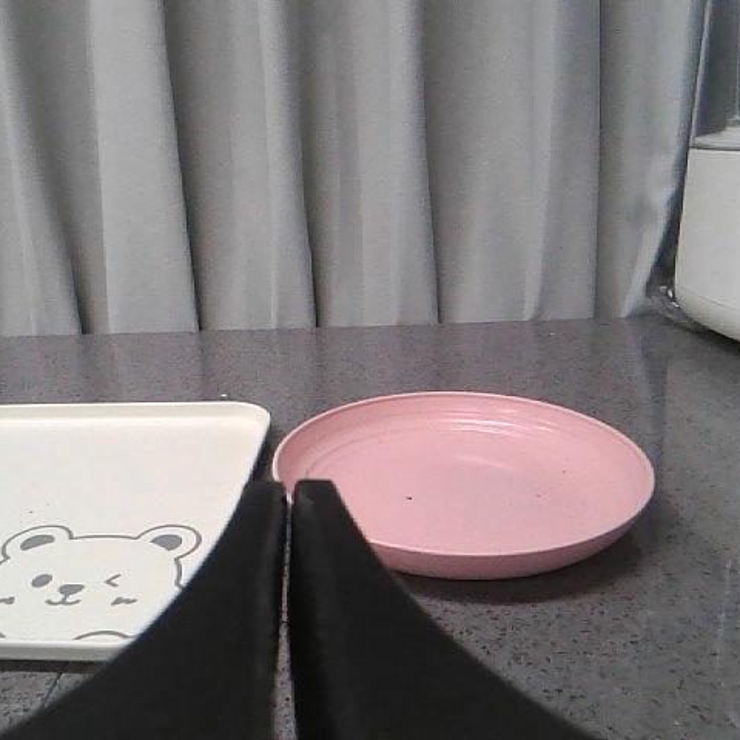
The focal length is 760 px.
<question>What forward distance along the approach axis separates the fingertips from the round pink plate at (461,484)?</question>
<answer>0.274 m more.</answer>
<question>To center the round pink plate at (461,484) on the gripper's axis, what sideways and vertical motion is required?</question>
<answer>Move the gripper 0.101 m right and 0.158 m down.</answer>
